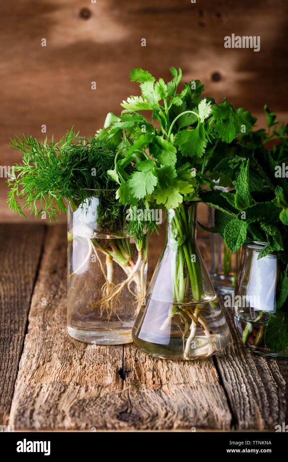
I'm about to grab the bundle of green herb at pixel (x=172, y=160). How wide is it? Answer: 13.7 cm
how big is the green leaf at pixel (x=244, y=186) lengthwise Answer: 4.1 cm
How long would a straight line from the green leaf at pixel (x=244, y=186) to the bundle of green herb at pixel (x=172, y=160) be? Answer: 7.2 cm
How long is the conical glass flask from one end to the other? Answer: 15.1 cm
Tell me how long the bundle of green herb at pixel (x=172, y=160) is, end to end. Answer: 26.9 cm
